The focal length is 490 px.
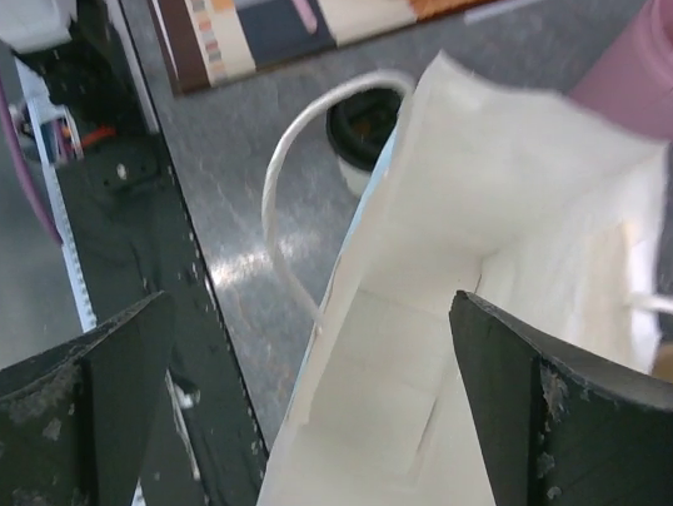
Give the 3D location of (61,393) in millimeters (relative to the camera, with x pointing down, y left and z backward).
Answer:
(24, 47, -82)

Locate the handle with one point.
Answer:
(270, 197)

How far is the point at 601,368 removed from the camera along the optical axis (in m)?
0.090

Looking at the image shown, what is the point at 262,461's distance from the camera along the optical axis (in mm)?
438

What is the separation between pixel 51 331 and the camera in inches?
18.26

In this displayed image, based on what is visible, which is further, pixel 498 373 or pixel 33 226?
pixel 33 226

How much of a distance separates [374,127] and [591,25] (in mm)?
329

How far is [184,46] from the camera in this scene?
0.531 meters

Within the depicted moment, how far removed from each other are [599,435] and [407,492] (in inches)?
15.22

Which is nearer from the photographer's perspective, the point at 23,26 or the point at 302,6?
the point at 23,26

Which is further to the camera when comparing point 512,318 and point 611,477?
point 512,318

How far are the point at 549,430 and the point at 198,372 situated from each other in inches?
16.05

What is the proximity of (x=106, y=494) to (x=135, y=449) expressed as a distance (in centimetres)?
1.6

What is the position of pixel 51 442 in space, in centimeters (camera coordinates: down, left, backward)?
(3.1, 4.7, -7.9)

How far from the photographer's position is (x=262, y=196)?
493 millimetres

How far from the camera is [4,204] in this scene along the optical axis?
0.494m

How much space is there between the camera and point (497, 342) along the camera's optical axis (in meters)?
0.115

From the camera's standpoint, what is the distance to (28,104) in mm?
518
